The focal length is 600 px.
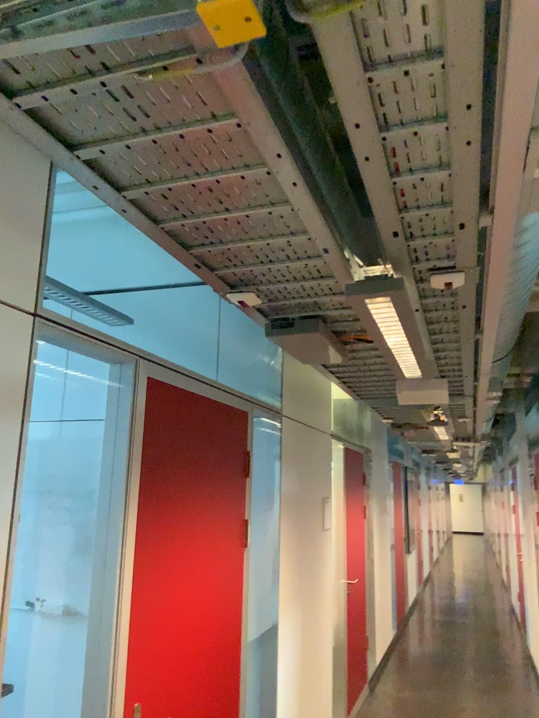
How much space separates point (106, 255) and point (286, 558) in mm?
2140

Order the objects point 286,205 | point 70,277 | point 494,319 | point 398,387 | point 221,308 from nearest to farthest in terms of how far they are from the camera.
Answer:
point 286,205, point 494,319, point 398,387, point 221,308, point 70,277

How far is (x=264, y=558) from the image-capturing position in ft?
9.55

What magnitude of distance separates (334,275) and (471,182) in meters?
0.55

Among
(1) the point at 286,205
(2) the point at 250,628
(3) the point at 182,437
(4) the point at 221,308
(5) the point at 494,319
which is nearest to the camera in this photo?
(1) the point at 286,205

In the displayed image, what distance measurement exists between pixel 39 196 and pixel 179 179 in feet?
1.44

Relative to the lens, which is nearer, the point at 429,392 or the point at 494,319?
the point at 494,319

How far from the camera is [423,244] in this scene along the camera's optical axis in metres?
1.40

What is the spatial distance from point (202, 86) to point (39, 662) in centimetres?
350

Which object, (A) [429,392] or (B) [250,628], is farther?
(A) [429,392]

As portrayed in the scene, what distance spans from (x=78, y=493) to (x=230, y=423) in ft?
5.03

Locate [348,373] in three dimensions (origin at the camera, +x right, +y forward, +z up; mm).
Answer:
(408, 3057, -111)

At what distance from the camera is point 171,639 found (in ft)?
6.32

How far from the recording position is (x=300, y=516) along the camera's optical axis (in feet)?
11.7

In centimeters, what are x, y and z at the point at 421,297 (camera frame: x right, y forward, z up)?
(45, 176, 16)

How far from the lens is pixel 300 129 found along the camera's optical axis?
147 centimetres

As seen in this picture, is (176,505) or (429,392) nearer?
(176,505)

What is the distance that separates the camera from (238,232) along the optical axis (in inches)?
53.8

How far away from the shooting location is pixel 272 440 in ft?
10.3

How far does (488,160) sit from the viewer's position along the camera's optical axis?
105cm

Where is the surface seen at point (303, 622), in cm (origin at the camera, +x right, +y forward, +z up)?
(20, 349, -159)

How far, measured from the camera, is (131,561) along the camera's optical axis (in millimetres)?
1774

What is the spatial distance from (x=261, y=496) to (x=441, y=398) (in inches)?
41.9
